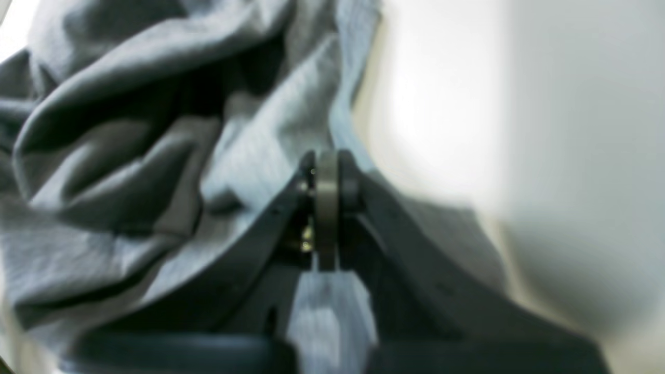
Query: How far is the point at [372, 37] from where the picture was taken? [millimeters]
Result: 171 millimeters
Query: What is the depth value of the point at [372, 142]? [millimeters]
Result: 166 millimeters
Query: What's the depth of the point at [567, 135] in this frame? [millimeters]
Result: 137 millimeters
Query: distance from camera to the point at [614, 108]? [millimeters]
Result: 132 millimeters
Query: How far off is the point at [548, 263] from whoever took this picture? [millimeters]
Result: 133 millimeters
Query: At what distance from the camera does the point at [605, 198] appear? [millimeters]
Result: 129 millimeters
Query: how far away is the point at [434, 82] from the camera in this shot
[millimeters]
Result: 160 millimeters
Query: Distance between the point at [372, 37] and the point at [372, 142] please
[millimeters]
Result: 64 millimeters
